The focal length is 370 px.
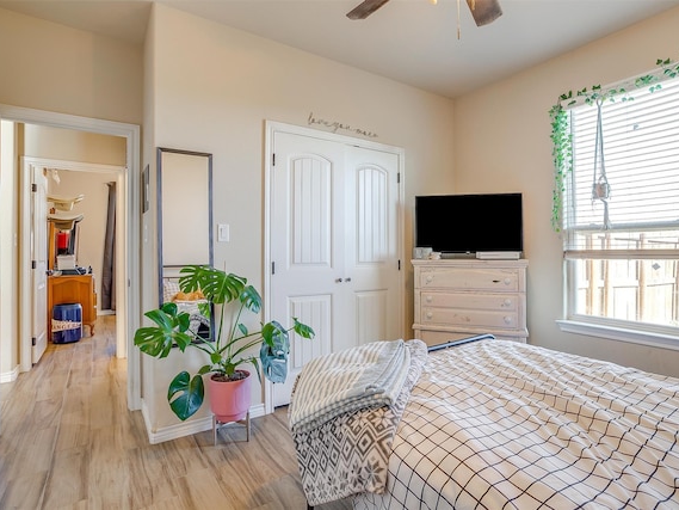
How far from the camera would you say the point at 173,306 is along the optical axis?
7.52ft

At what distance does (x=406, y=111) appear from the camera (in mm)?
3552

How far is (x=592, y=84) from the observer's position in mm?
2794

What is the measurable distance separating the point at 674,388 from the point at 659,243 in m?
1.50

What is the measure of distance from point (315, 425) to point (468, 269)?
2.11 m

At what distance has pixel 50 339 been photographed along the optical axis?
16.1ft

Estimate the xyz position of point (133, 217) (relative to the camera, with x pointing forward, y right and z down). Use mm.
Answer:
(2825, -1591, -285)

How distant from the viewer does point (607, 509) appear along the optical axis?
29.6 inches

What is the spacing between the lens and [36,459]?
6.94ft

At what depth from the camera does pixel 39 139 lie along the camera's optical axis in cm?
365

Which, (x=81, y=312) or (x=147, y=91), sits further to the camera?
(x=81, y=312)

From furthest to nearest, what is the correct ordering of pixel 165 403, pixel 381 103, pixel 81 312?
pixel 81 312 > pixel 381 103 > pixel 165 403

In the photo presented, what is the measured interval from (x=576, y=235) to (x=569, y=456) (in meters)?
2.44

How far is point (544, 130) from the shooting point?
3.08 meters

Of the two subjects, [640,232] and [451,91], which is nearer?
[640,232]

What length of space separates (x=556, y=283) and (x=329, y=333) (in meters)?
1.92

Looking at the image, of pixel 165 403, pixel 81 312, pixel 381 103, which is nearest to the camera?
pixel 165 403

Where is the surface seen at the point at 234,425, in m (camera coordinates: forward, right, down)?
(2.54, -0.73, 1.18)

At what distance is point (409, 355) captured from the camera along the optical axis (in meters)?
1.72

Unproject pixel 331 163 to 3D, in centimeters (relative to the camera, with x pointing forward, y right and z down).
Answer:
(306, -7, -77)

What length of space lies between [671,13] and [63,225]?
782 centimetres

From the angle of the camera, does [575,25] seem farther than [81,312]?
No

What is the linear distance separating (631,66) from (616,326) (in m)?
1.86
